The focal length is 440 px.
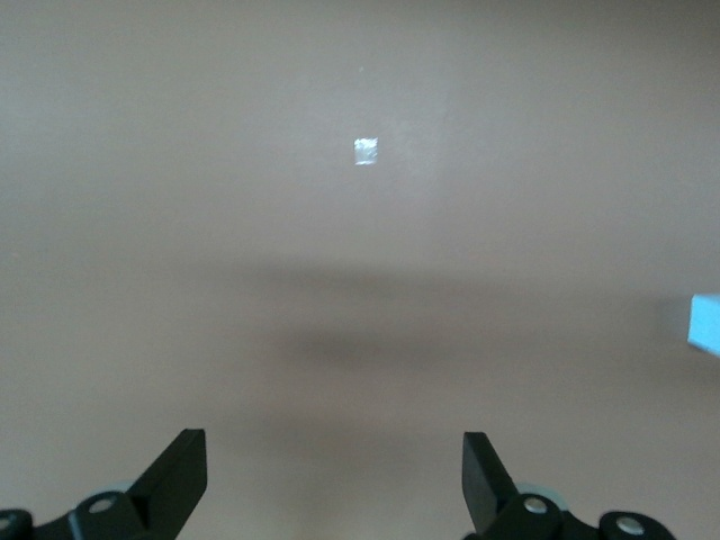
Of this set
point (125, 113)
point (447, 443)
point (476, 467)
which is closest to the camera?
point (476, 467)

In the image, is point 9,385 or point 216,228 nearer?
point 216,228

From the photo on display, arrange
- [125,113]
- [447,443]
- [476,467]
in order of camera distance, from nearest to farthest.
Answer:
[476,467]
[125,113]
[447,443]

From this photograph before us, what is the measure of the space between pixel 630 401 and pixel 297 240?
19.30 inches

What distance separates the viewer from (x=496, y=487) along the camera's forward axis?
115mm

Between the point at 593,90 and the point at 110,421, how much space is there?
76.3 cm

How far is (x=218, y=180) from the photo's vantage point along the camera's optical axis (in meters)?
0.542

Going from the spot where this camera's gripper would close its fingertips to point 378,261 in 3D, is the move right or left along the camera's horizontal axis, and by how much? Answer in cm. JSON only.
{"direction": "right", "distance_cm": 2.9}

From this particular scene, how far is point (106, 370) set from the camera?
596 millimetres

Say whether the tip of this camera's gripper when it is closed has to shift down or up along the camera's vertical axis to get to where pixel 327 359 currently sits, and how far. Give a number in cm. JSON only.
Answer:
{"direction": "down", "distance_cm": 5.0}

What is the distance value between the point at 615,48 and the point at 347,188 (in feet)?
1.148

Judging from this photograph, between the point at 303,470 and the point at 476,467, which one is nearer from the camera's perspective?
the point at 476,467

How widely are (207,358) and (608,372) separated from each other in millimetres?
534

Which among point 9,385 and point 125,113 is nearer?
point 125,113

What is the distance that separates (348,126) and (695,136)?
41.4 centimetres

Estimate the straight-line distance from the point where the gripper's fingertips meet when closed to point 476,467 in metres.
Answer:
0.056

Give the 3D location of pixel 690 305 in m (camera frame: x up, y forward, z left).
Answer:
(-0.039, 0.552, -0.417)

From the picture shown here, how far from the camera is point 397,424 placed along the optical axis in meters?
0.596

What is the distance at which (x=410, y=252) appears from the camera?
1.807 feet

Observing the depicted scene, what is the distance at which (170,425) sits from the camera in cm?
60.9

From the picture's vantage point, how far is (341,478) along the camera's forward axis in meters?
0.615

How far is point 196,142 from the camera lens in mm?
534

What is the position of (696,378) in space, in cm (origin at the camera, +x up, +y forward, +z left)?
(-13.7, 57.0, -44.0)

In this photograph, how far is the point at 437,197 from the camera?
53.7 cm

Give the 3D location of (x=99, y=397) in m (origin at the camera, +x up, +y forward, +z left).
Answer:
(-0.172, 0.604, 0.369)

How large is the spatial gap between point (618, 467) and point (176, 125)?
738 millimetres

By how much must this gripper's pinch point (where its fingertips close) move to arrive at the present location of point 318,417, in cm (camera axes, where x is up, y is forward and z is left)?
(-13.4, 43.4, 5.1)
